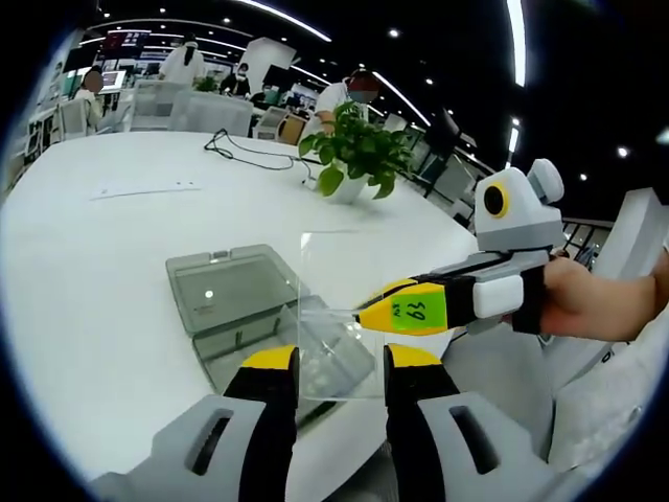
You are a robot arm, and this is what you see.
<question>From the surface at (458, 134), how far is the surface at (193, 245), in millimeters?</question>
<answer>2124 mm or so.</answer>
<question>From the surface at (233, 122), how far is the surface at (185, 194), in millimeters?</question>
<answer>795 mm or so.</answer>
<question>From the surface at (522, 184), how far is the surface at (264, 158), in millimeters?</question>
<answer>838 mm or so.</answer>
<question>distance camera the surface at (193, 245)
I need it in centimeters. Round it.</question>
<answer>Depth: 29 cm.</answer>
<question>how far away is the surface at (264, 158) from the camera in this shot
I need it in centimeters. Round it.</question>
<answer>Maybe 77 cm.</answer>
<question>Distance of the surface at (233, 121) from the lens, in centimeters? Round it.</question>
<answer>Roughly 91 cm from the viewpoint.</answer>
